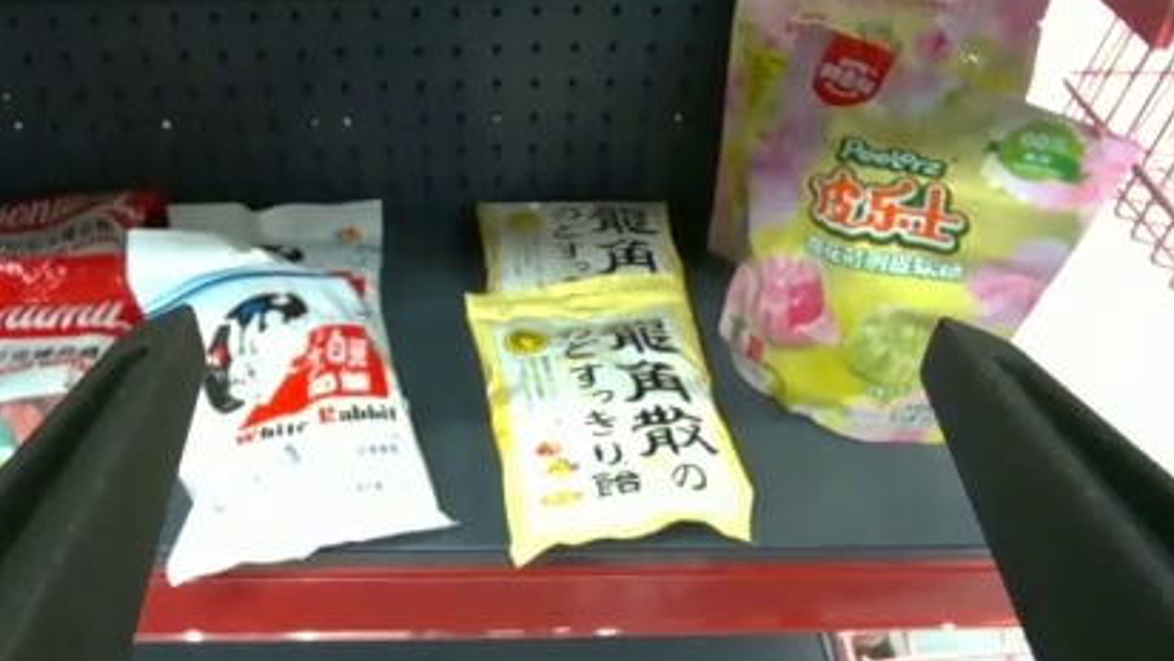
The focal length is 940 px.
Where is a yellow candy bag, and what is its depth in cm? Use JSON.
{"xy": [611, 437], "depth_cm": 47.3}
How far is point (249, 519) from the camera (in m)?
0.421
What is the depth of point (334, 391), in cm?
45.2
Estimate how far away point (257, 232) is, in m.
0.574
